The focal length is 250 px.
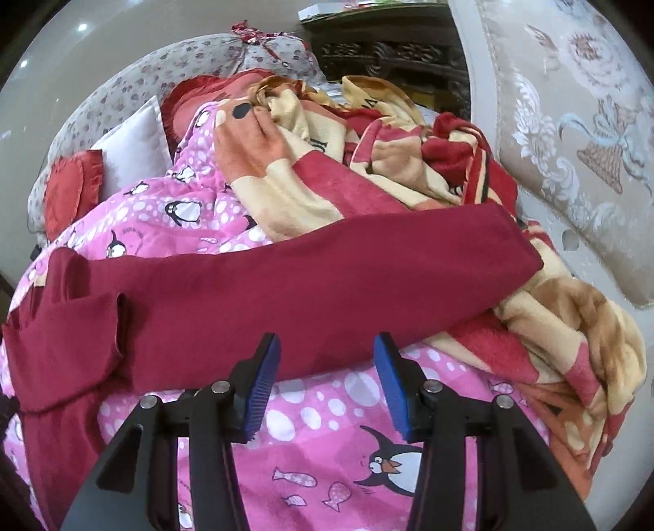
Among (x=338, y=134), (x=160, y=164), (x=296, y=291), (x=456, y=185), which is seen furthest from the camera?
(x=160, y=164)

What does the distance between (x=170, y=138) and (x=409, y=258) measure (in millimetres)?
807

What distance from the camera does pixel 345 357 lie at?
0.149 metres

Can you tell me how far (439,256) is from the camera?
158mm

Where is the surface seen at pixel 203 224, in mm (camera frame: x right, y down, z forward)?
(-155, -63, 282)

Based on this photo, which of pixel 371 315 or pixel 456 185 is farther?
pixel 456 185

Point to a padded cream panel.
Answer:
(572, 143)

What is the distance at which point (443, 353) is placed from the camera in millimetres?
137

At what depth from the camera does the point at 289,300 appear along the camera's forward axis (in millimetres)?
176

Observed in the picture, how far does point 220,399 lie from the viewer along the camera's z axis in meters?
0.072

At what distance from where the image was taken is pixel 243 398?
0.246 feet

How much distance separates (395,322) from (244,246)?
0.153 metres

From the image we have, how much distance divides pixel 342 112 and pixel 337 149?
0.111 meters

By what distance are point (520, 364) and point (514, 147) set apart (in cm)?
25.9

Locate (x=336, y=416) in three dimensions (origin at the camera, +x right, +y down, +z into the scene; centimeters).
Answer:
(0.5, 8.5, 13.5)

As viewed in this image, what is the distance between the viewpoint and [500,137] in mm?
232

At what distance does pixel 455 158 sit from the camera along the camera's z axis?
20.7cm

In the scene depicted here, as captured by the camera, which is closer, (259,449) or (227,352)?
(259,449)
